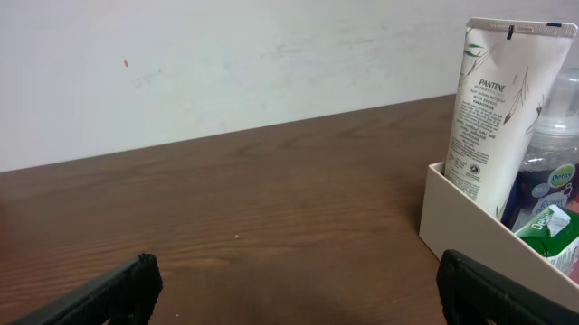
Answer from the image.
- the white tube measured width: 2.2 inches.
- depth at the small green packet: 8.4 inches.
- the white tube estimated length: 4.9 inches.
